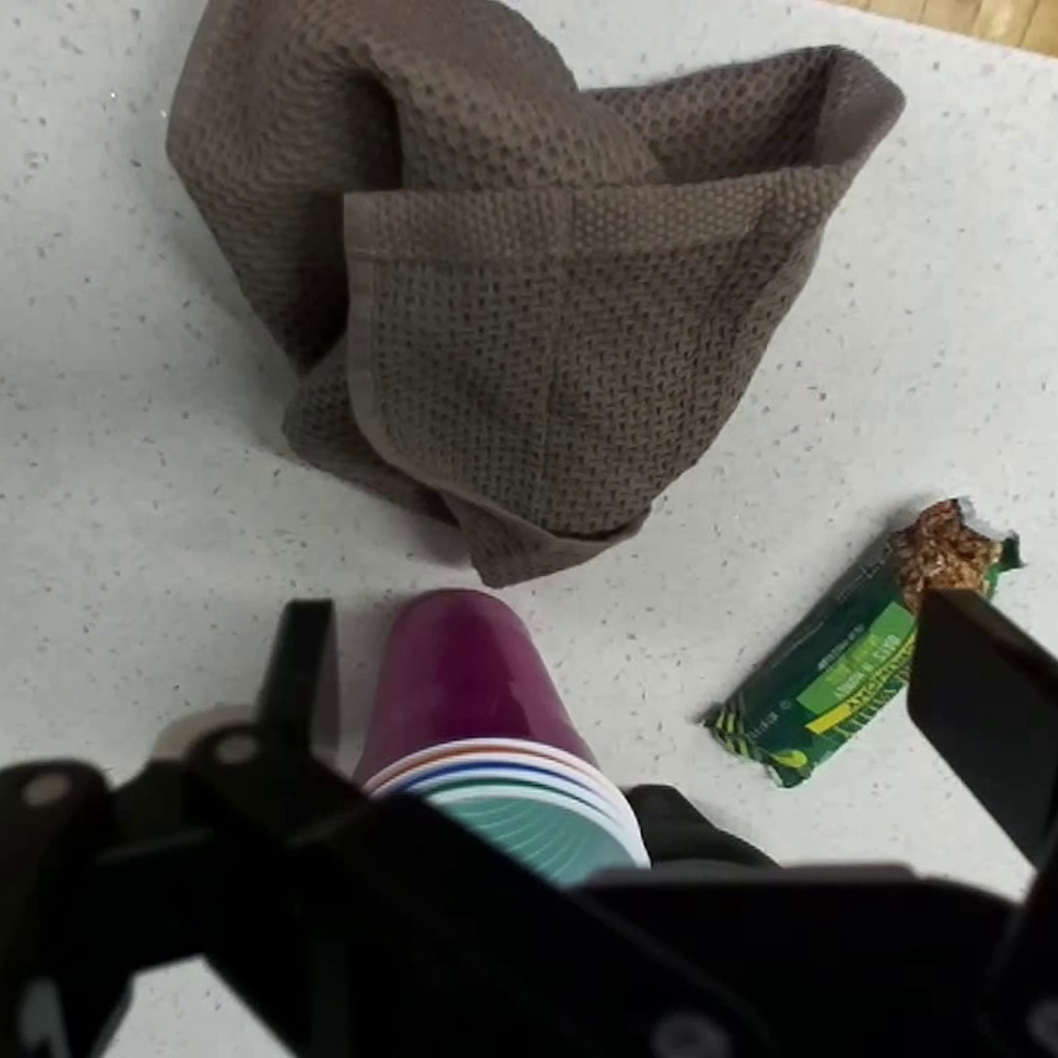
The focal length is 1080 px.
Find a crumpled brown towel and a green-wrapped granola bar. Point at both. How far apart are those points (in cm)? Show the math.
Crumpled brown towel: pixel (562, 337), depth ≈ 31.1 cm
Green-wrapped granola bar: pixel (839, 661), depth ≈ 40.3 cm
Offset across the image ≈ 15.6 cm
Depth offset = 40.3 - 31.1 = 9.2 cm
Straight-line distance = √(offset across the image² + depth offset²) = √(15.6² + 9.2²) = 18.1 cm
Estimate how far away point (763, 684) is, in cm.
42.3
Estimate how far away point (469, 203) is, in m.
0.284
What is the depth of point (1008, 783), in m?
0.136
